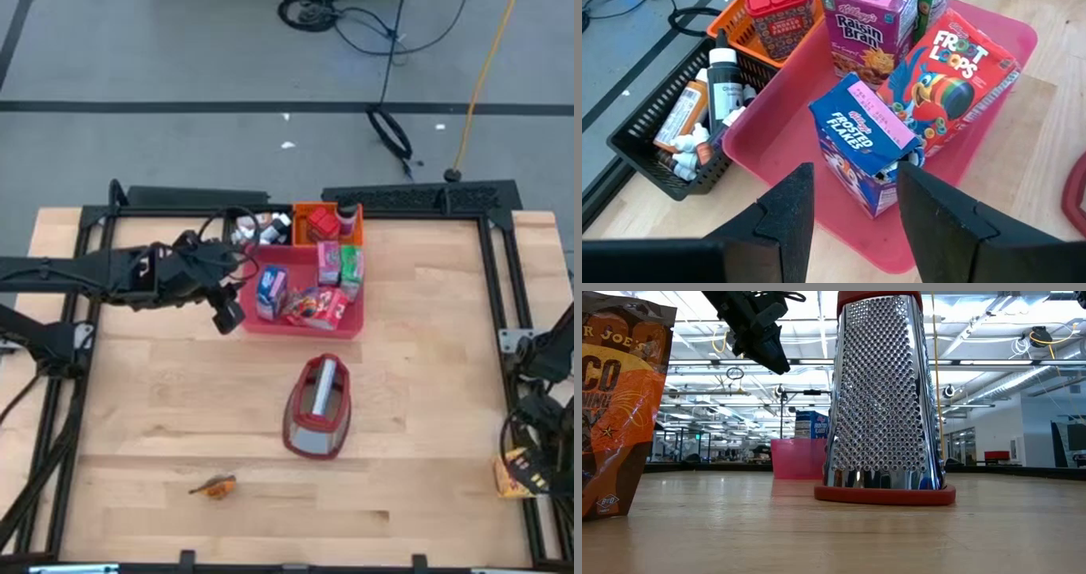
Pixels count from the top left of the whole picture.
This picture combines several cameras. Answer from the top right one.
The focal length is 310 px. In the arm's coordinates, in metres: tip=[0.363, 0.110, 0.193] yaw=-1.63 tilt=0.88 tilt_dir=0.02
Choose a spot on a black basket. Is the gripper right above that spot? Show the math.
Black basket: at (678, 135)
Spot straight below the gripper: (857, 249)
Offset right in the image ~ -0.176 m
Offset up in the image ~ 0.106 m
Image right, in the arm's axes = (cos(yaw), sin(yaw)) = (cos(-1.63), sin(-1.63)) = (-0.059, -0.998)
Image up, in the arm's axes = (-sin(yaw), cos(yaw)) = (0.998, -0.059)
Move = offset right * image right + offset up * image up = -0.176 * (-0.059, -0.998) + 0.106 * (0.998, -0.059) = (0.116, 0.169) m
Goal = tip + move = (0.363, 0.110) + (0.116, 0.169) = (0.479, 0.279) m
Distance to move = sqrt(0.116**2 + 0.169**2) = 0.205 m
Lined up (within 0.02 m)? 0.205 >= 0.02, so no
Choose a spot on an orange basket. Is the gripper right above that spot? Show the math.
Orange basket: at (734, 19)
Spot straight below the gripper: (857, 249)
Offset right in the image ~ -0.132 m
Offset up in the image ~ 0.250 m
Image right, in the arm's axes = (cos(yaw), sin(yaw)) = (cos(-1.63), sin(-1.63)) = (-0.059, -0.998)
Image up, in the arm's axes = (-sin(yaw), cos(yaw)) = (0.998, -0.059)
Move = offset right * image right + offset up * image up = -0.132 * (-0.059, -0.998) + 0.250 * (0.998, -0.059) = (0.257, 0.117) m
Goal = tip + move = (0.363, 0.110) + (0.257, 0.117) = (0.620, 0.227) m
Distance to move = sqrt(0.257**2 + 0.117**2) = 0.282 m
Lined up (within 0.02 m)? 0.282 >= 0.02, so no
